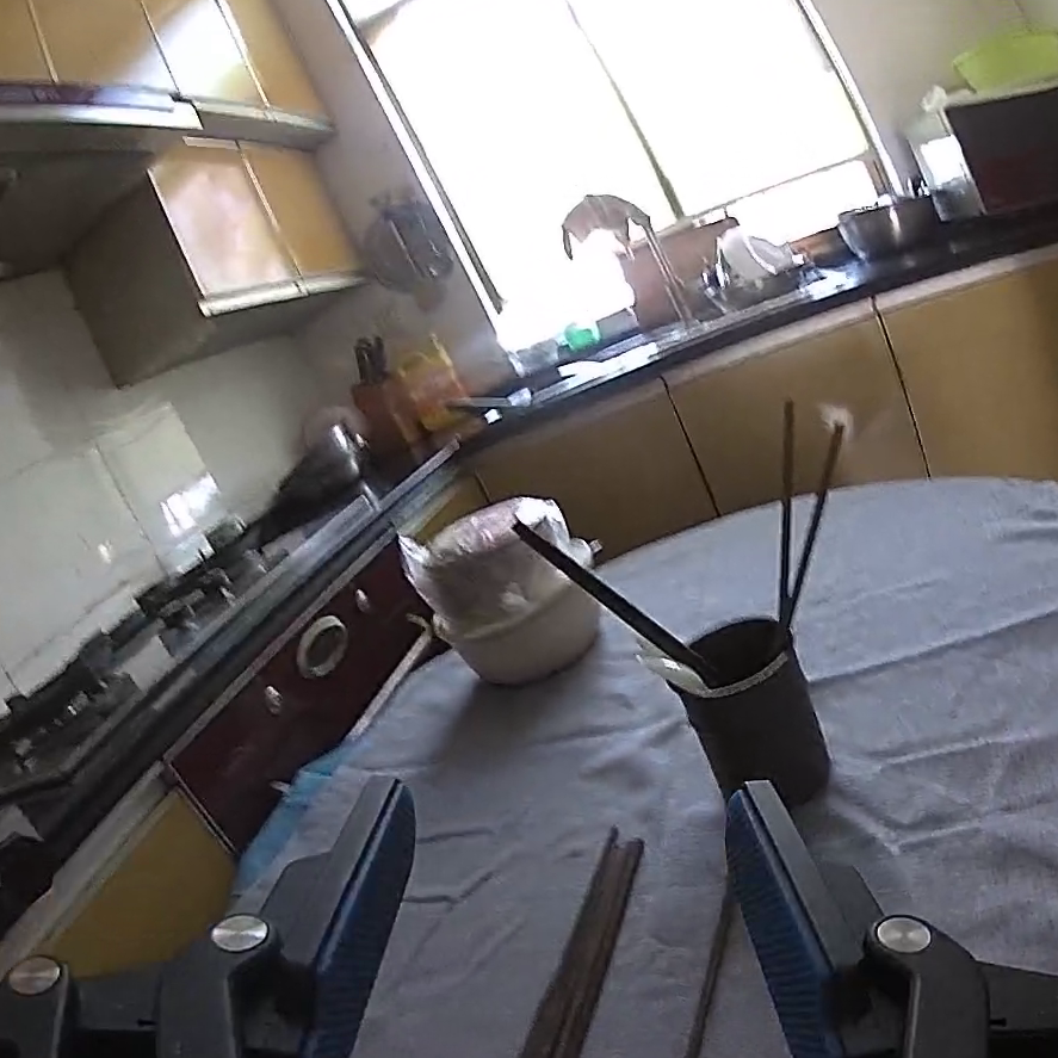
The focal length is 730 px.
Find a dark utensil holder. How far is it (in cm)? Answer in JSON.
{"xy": [759, 729], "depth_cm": 40.4}
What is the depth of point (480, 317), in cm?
187.9
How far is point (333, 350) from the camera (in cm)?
196.3
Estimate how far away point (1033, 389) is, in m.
1.135
